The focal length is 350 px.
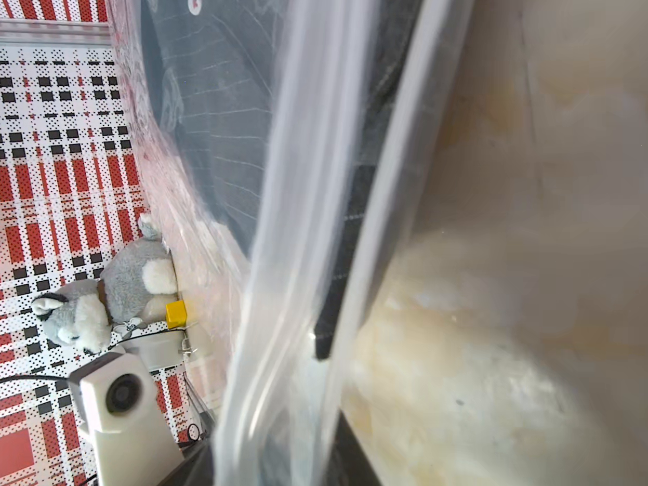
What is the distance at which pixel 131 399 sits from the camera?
183 mm

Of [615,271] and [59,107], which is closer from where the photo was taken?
[615,271]

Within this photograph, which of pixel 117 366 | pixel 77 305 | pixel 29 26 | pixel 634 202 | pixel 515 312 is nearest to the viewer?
pixel 634 202

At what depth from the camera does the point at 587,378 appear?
0.088 metres

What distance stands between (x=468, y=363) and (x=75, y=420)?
2.676 ft

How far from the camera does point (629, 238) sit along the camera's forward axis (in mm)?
76

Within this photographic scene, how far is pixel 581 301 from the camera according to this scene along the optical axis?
0.085 m

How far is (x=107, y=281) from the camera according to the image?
21.78 inches

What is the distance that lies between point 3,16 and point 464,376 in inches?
37.46

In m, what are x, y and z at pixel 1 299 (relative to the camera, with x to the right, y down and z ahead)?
(-0.614, 0.100, 0.586)

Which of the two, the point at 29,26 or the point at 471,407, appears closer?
the point at 471,407

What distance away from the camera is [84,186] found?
673 mm

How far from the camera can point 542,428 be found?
0.324 ft

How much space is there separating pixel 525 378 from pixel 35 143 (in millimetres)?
858

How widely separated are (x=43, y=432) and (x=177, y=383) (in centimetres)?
25.9

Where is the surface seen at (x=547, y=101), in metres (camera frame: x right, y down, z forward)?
(0.045, -0.027, 0.078)

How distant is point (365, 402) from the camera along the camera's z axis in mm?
157

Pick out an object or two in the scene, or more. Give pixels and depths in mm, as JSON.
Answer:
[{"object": "small yellow block", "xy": [175, 313], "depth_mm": 559}]
